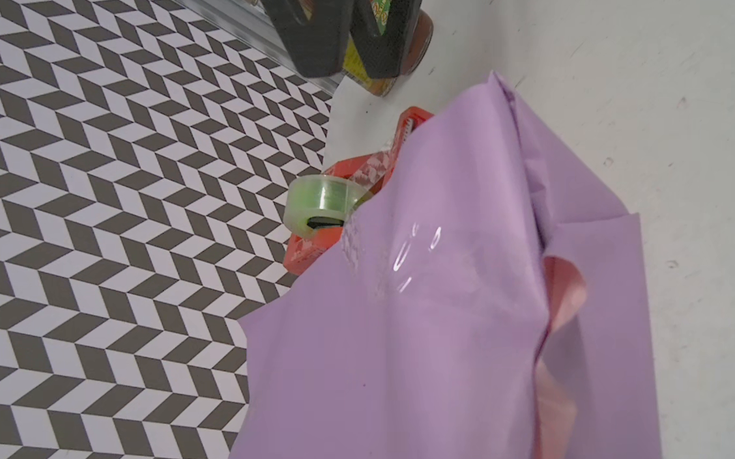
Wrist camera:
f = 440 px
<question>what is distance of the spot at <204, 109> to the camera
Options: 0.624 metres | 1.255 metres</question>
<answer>0.624 metres</answer>
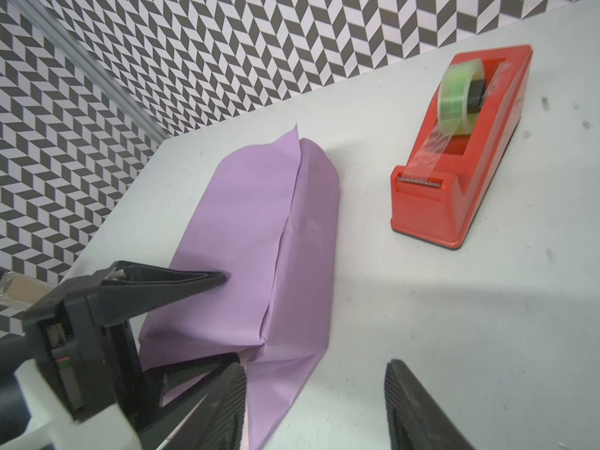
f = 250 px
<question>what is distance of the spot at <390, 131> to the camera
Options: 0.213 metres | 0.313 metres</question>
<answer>0.313 metres</answer>
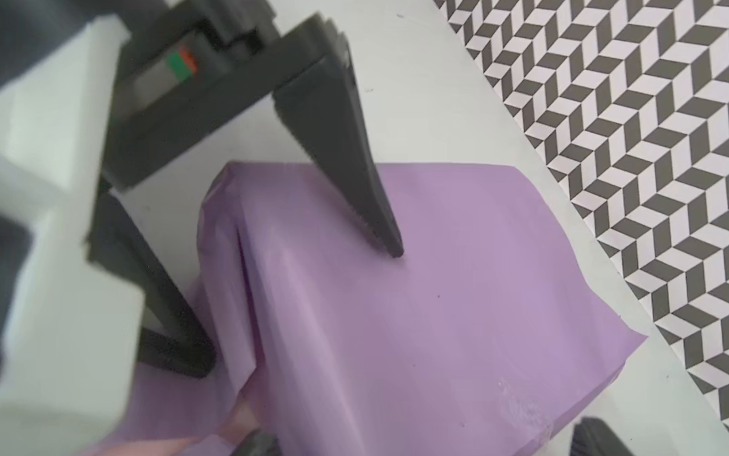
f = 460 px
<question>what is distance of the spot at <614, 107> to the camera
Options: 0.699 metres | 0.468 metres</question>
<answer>0.468 metres</answer>
